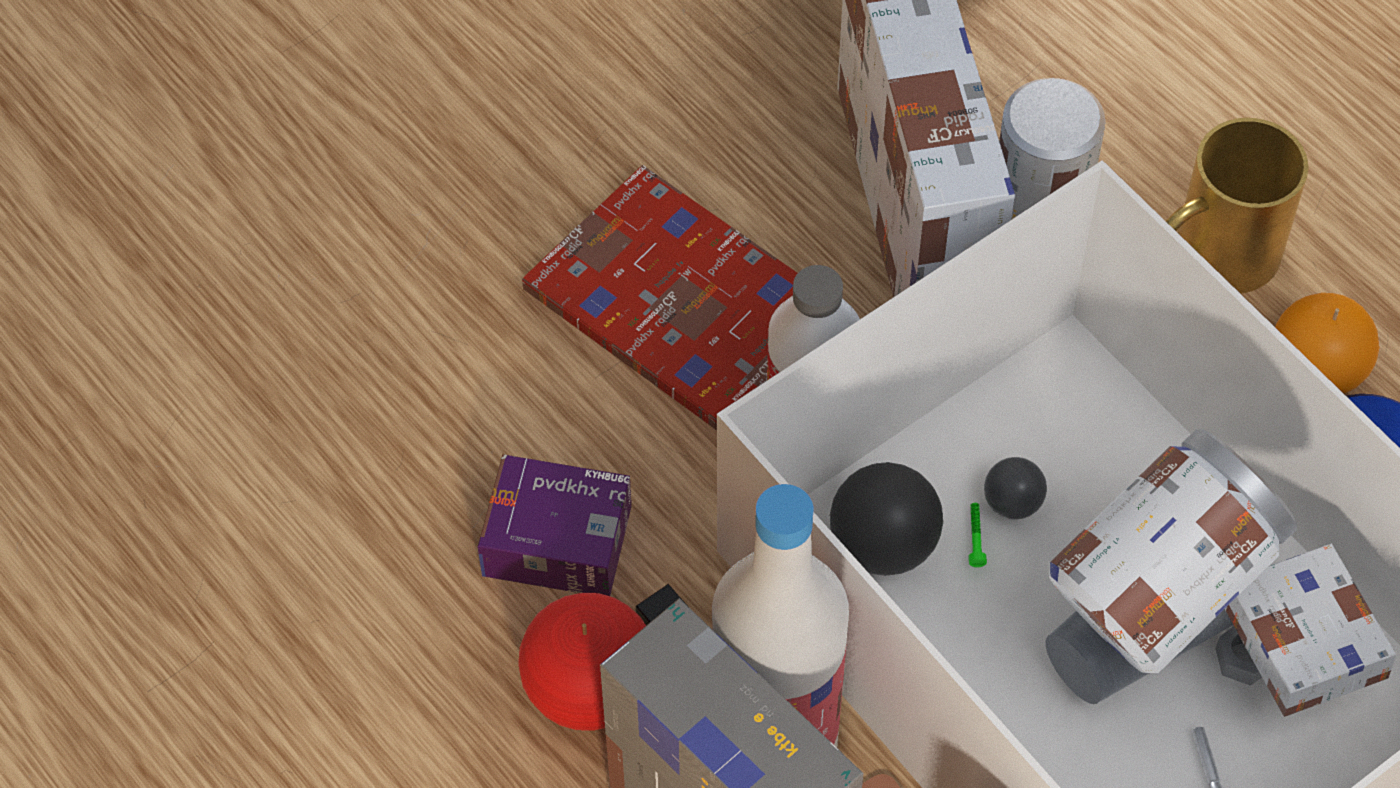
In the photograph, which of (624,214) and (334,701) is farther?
(624,214)

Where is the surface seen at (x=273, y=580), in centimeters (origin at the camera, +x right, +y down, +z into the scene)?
(-27.0, 11.8, 179.3)

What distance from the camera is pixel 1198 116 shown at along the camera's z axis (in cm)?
197.8

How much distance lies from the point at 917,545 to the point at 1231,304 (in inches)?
9.46

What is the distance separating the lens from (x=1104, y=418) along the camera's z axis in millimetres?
1848

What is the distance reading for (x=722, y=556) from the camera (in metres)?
1.799

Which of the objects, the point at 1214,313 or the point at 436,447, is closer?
the point at 1214,313

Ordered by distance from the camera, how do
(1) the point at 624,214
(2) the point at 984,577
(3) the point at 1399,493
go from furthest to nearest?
(1) the point at 624,214 > (2) the point at 984,577 > (3) the point at 1399,493

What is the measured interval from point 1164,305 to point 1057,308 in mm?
105

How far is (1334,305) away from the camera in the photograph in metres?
1.823

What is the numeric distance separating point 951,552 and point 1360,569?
25.3cm

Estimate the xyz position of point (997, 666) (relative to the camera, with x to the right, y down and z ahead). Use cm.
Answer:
(18.4, 16.9, 175.6)

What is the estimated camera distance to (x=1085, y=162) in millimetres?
1827

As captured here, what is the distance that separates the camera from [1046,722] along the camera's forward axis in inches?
68.34

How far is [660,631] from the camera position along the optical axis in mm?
1557

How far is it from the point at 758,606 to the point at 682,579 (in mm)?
264

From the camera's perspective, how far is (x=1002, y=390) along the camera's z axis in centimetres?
185.9
